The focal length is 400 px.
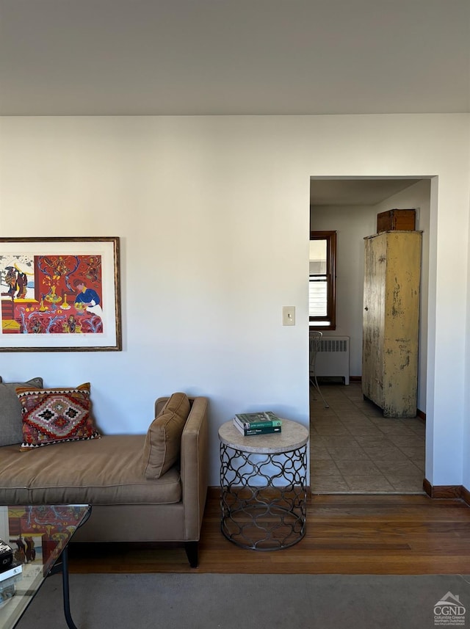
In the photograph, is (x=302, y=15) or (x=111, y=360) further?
(x=111, y=360)

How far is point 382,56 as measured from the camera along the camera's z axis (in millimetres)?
1971

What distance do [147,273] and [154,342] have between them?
471mm

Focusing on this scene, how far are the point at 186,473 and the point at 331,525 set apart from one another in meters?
1.02

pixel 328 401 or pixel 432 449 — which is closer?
pixel 432 449

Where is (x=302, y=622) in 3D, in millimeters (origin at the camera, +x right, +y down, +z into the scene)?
(290, 1316, 1719)

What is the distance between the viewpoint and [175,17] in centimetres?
167

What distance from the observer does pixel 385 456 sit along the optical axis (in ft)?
11.1

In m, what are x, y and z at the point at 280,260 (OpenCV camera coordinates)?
(0.31, -0.37, 2.71)

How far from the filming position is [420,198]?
14.1 feet

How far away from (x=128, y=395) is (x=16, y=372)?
0.78 m

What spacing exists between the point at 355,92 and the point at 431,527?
260cm

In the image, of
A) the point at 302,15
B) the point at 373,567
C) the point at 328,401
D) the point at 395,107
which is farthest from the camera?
the point at 328,401

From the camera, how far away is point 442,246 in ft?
8.76

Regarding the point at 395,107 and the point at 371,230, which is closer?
the point at 395,107

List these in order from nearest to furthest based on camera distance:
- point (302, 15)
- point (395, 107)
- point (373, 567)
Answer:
point (302, 15), point (373, 567), point (395, 107)

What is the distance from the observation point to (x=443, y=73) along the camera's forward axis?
2.13 m

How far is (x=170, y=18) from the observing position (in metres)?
1.67

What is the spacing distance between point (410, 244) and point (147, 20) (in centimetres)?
344

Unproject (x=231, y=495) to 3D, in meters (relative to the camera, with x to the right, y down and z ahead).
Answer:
(-0.02, 1.24, 2.76)

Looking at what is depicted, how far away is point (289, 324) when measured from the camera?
2.74 m

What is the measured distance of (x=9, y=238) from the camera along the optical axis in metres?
2.69

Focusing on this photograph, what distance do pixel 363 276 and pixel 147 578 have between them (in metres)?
4.49
